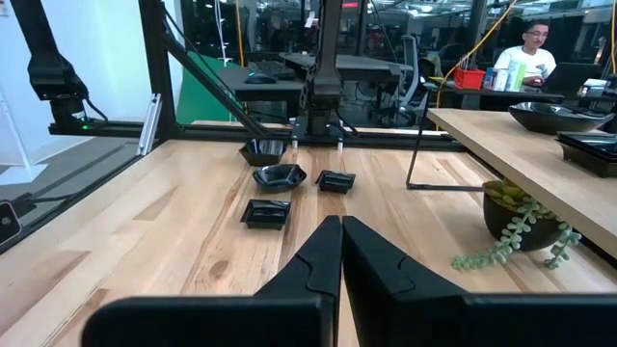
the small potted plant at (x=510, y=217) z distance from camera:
37.3 cm
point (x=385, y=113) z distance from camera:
340.3 cm
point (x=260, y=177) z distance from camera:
51.3 cm
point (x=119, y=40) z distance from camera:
282.0 cm
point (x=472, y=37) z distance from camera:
334.7 cm
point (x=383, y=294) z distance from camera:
6.1 cm
